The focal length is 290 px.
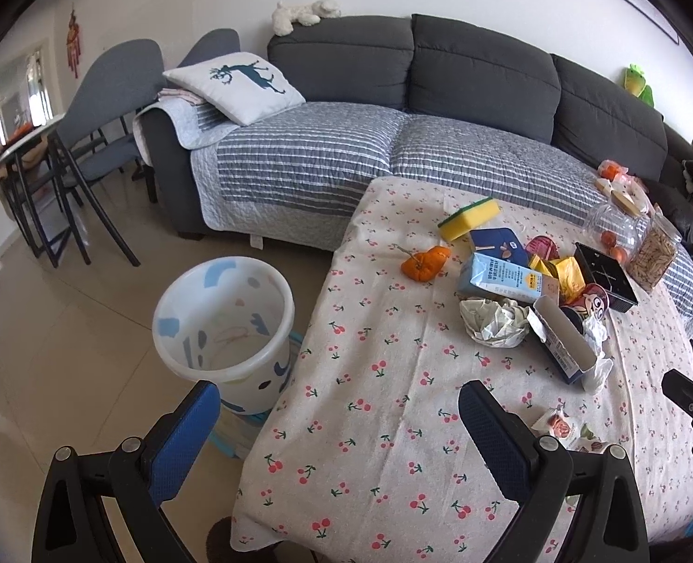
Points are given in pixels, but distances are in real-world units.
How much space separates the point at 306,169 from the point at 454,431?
1.951 ft

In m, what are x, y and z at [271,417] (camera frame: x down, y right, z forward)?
(0.122, -0.068, 0.233)

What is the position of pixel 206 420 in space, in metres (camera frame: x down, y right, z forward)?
(0.049, -0.050, 0.085)

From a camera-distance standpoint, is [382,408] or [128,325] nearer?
[382,408]

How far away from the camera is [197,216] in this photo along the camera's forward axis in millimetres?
851

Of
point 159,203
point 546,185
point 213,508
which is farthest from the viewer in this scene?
point 159,203

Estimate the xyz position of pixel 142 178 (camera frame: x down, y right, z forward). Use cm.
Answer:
(-74.7, -140.4, 152.7)

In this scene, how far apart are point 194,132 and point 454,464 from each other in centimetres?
93.4

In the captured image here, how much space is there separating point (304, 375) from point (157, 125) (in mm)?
864

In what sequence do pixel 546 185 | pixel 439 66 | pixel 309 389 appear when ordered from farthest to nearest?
pixel 439 66
pixel 546 185
pixel 309 389

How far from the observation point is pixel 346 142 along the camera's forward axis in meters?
0.592

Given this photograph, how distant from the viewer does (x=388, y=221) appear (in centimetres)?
44.8

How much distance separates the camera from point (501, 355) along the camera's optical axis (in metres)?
0.267

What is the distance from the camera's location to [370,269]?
1.204ft

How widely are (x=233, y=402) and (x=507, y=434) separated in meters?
0.371

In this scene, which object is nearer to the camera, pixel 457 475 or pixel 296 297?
pixel 457 475

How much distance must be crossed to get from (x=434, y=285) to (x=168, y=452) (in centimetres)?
32.4

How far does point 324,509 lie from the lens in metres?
0.164

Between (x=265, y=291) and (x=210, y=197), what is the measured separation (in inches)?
19.91

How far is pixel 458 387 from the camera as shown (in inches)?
9.55

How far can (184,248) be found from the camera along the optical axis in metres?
0.925

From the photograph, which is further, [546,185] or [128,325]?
[128,325]

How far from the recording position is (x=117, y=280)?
81.2 cm
